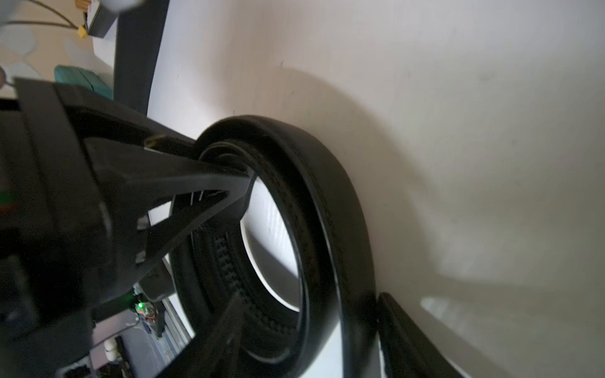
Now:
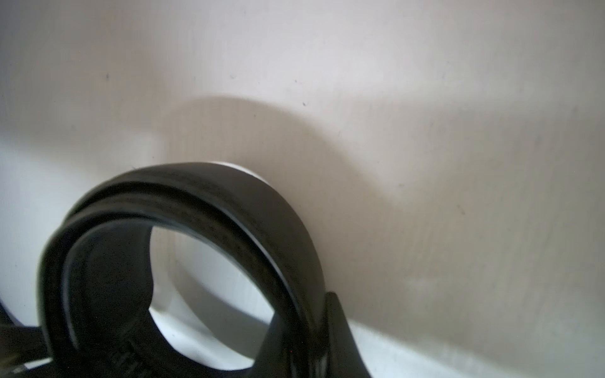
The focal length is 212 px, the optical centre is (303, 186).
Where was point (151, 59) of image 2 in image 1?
[341, 39]
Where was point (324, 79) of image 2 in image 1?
out of view
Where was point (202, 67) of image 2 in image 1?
[425, 50]
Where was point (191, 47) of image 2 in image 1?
[413, 21]
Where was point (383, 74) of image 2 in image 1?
out of view
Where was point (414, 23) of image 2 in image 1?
out of view
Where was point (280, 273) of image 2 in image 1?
moved
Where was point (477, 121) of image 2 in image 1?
out of view
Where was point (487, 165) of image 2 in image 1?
out of view
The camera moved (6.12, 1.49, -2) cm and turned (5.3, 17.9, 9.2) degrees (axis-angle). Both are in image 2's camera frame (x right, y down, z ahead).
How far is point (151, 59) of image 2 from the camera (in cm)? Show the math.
In image 1: (341, 39)
Lens distortion: small, but non-square pixels can throw off triangulation
Estimated depth ≈ 11.5 cm
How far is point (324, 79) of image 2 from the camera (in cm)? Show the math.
In image 1: out of view, so can't triangulate
Estimated depth ≈ 8.8 cm
